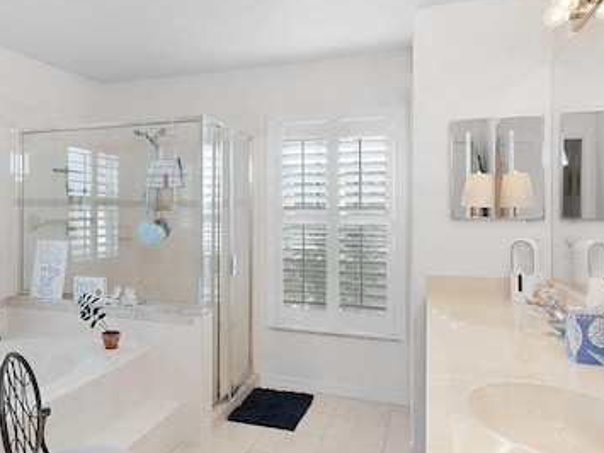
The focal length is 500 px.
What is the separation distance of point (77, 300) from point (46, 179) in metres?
0.91

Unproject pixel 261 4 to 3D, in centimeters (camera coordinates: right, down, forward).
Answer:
(-23, -120, 267)

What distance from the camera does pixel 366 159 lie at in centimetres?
377

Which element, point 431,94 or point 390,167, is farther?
point 390,167

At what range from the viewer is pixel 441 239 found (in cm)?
287

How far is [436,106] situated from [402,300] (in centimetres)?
149

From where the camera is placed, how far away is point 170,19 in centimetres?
281

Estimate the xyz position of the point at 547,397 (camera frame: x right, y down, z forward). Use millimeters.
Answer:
(630, 449, 1495)

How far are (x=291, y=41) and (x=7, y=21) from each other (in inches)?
69.5

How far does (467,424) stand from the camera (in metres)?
1.21

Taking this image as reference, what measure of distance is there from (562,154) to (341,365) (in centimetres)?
213

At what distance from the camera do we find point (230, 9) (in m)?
2.71

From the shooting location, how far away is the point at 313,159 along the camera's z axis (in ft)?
12.6

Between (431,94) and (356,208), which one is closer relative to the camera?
(431,94)

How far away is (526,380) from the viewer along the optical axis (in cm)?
153

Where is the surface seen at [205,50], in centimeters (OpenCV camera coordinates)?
(-68, -123, 340)

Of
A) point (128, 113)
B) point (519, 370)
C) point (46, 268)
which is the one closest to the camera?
point (519, 370)

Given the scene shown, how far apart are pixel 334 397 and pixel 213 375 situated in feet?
3.40

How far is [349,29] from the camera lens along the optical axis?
3151 mm

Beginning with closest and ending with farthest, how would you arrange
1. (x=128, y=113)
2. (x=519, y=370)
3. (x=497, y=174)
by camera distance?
1. (x=519, y=370)
2. (x=497, y=174)
3. (x=128, y=113)

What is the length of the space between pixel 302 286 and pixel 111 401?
171 centimetres

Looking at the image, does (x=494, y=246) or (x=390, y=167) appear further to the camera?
(x=390, y=167)

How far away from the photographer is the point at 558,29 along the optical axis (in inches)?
104
